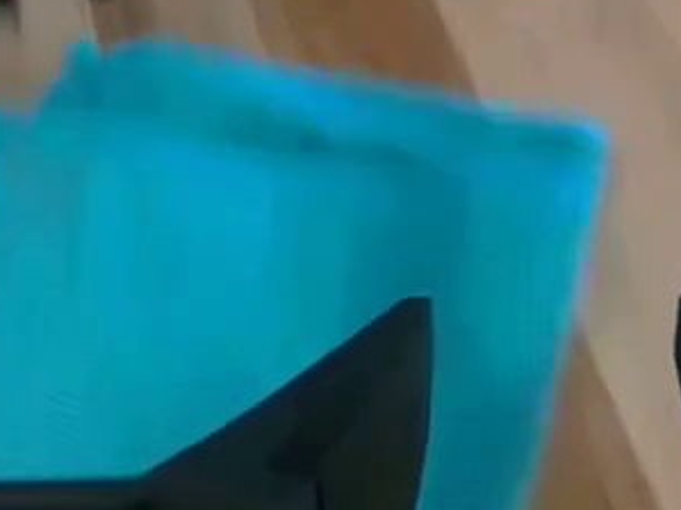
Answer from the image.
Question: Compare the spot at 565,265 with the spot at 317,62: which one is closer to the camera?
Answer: The spot at 565,265.

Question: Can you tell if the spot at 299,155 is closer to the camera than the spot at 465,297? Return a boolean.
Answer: False

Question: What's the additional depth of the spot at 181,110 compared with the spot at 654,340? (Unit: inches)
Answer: 2.3 inches.

